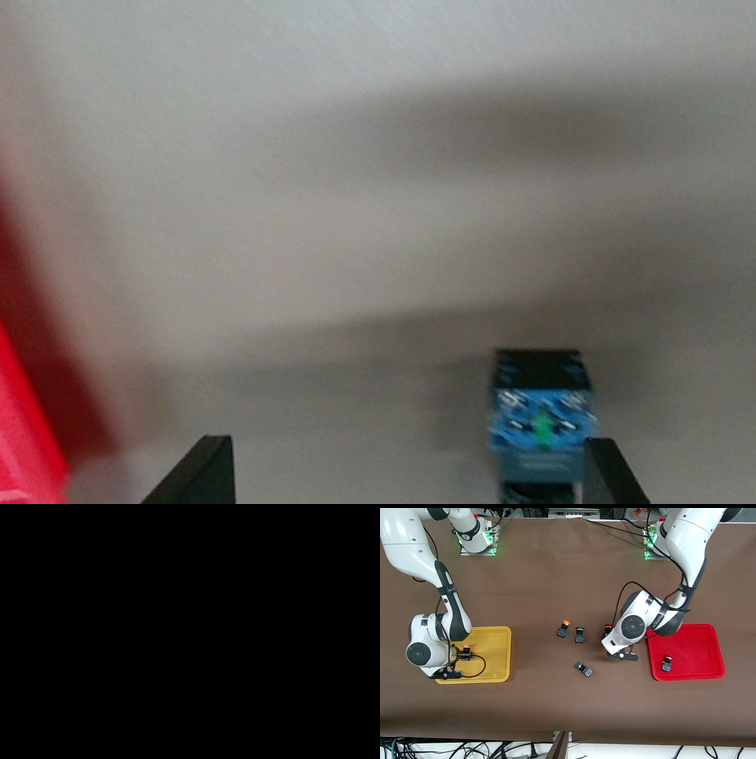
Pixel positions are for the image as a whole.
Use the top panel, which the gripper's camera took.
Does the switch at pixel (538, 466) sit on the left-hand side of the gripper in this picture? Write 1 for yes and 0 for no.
0

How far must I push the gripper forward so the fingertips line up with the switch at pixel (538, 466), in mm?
38

